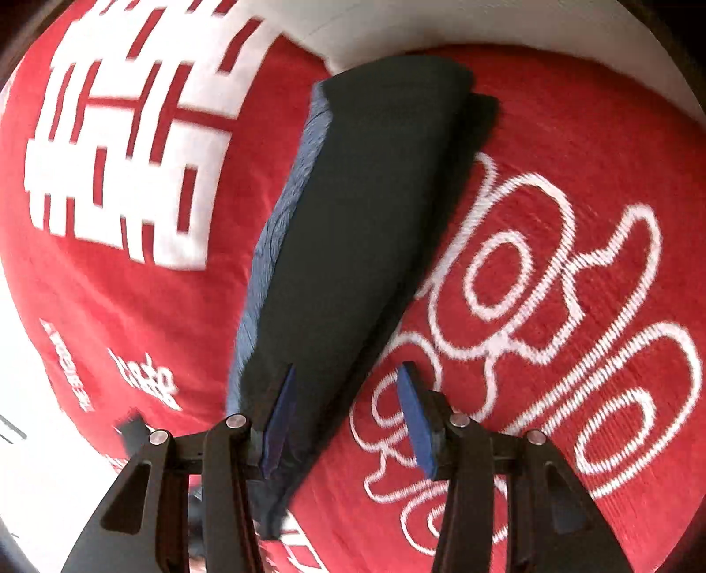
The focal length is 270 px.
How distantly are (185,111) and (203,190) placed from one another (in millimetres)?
98

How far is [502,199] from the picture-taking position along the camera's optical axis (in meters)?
0.094

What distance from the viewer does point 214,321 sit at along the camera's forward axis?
0.376 meters

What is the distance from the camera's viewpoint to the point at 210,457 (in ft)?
0.201

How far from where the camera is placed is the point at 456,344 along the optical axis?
111 millimetres

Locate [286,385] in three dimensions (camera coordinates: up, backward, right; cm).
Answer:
(-3.3, -10.1, -2.3)

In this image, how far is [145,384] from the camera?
0.406 meters

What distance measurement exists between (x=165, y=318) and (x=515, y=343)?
1.339ft

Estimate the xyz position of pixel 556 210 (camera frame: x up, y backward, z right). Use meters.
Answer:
(0.034, -0.075, 0.079)

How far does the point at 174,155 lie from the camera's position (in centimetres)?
22.1

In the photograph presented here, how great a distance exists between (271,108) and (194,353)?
377 millimetres

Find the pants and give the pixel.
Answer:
(362, 246)

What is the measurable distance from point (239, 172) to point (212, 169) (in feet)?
0.105

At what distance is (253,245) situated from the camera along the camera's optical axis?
1.068 feet

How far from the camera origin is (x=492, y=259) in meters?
0.099

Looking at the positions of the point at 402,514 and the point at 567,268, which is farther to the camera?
the point at 402,514

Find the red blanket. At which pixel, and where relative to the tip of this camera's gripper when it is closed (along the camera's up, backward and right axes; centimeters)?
(573, 220), offset (6.6, 5.9, 8.1)

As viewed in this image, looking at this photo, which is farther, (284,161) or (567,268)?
(284,161)

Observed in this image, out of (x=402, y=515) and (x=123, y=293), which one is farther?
(x=123, y=293)
